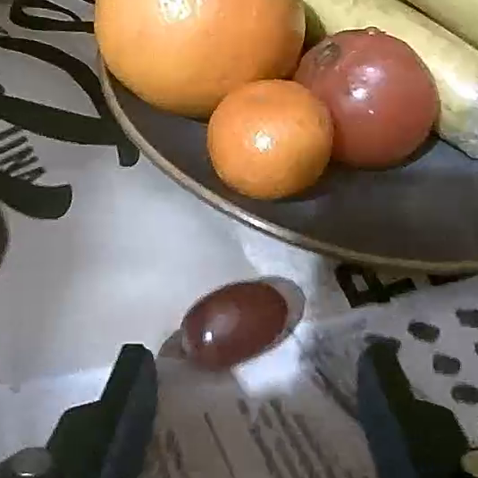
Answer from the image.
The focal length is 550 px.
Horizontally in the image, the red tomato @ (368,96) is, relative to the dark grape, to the right.
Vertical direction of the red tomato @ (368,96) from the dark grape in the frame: up
